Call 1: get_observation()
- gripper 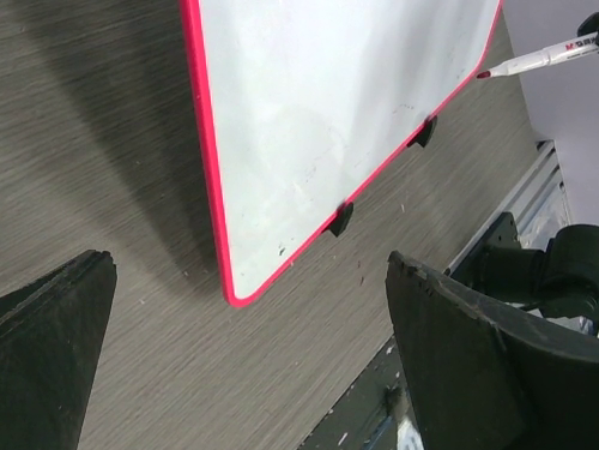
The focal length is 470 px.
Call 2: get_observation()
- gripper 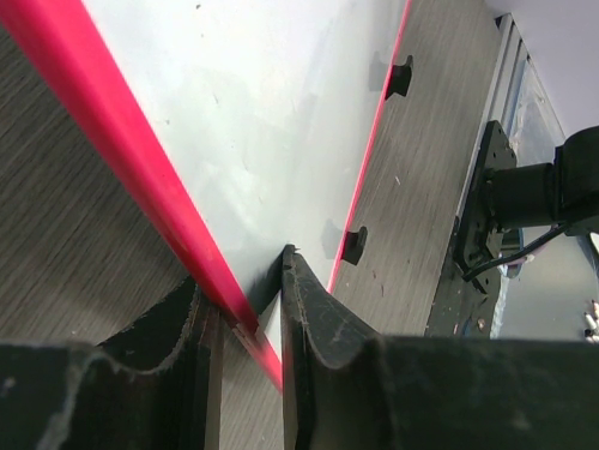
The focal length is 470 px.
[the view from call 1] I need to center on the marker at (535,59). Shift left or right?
Right
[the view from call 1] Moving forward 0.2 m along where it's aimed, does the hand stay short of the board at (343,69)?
No
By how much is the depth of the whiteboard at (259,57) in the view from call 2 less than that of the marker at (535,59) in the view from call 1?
0.137 m
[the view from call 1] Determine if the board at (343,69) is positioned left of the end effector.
No
